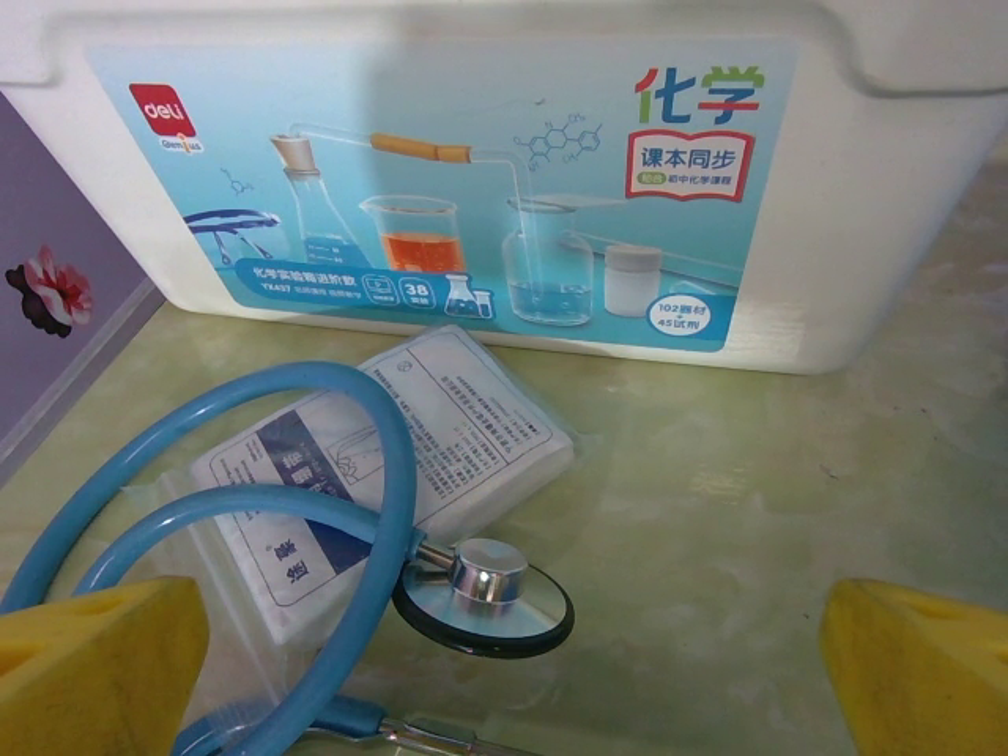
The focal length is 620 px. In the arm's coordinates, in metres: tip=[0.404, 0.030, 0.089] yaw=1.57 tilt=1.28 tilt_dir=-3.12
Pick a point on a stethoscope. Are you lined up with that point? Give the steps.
Stethoscope: pixel (474, 597)
Spot straight below the gripper: (535, 717)
Error right in the picture ≈ -0.013 m
Error up in the picture ≈ 0.020 m
Picture right, in the arm's axes = (cos(yaw), sin(yaw)) = (cos(1.57), sin(1.57)) = (0.001, 1.000)
Picture up, in the arm's axes = (-sin(yaw), cos(yaw)) = (-1.000, 0.001)
Move = error right · picture right + error up · picture up = -0.013 · (0.001, 1.000) + 0.020 · (-1.000, 0.001) = (-0.020, -0.013) m
New position = tip + move = (0.404, 0.030) + (-0.020, -0.013) = (0.384, 0.017) m
Length of the move = √((-0.020)² + (-0.013)²) = 0.024 m
Lined up (within 0.02 m)? 0.024 ≥ 0.02, so no
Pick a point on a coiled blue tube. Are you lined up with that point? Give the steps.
Coiled blue tube: pixel (281, 728)
Spot straight below the gripper: (535, 717)
Error right in the picture ≈ -0.053 m
Error up in the picture ≈ -0.009 m
Picture right, in the arm's axes = (cos(yaw), sin(yaw)) = (cos(1.57), sin(1.57)) = (0.001, 1.000)
Picture up, in the arm's axes = (-sin(yaw), cos(yaw)) = (-1.000, 0.001)
Move = error right · picture right + error up · picture up = -0.053 · (0.001, 1.000) + (-0.009) · (-1.000, 0.001) = (0.009, -0.053) m
New position = tip + move = (0.404, 0.030) + (0.009, -0.053) = (0.413, -0.023) m
Length of the move = √(0.009² + (-0.053)²) = 0.054 m
Lined up (within 0.02 m)? 0.054 ≥ 0.02, so no
